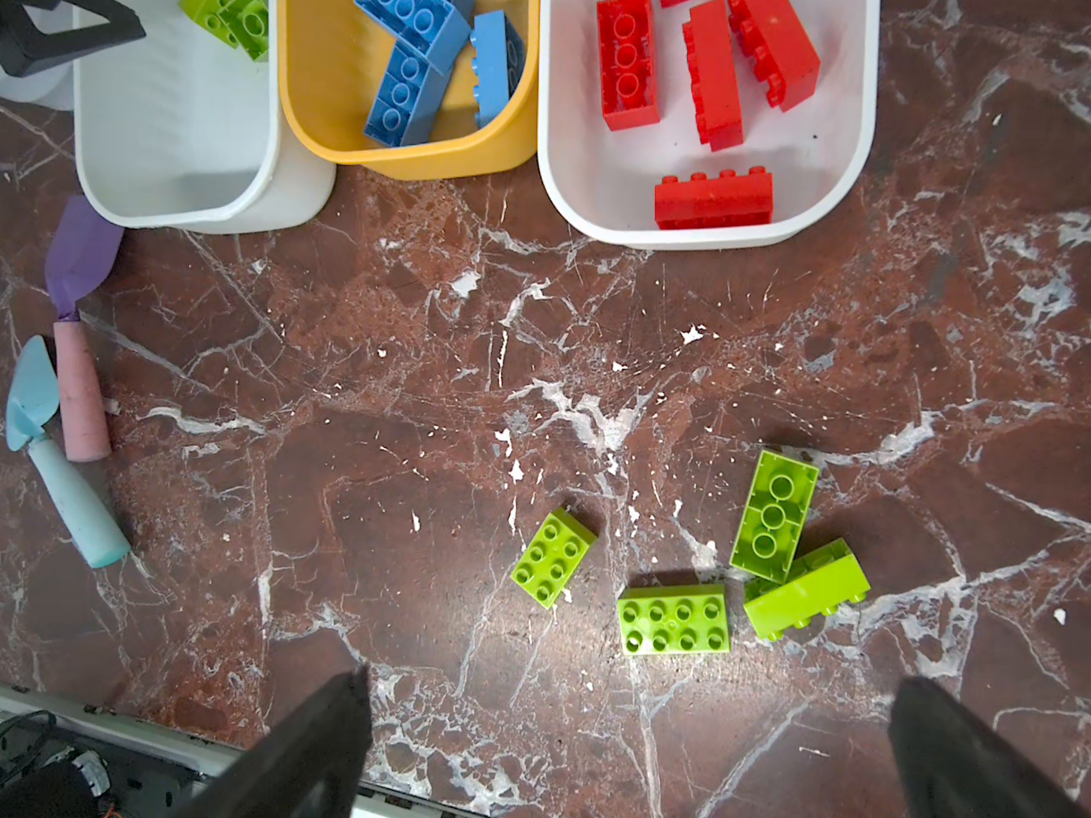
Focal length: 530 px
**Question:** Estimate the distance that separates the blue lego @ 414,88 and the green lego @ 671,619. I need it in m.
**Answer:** roughly 0.350 m

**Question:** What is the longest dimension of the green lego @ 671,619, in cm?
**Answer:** roughly 6.1 cm

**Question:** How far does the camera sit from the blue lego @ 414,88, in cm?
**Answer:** roughly 34.5 cm

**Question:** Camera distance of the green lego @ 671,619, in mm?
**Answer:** roughly 311 mm

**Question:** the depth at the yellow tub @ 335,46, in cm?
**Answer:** roughly 34.9 cm

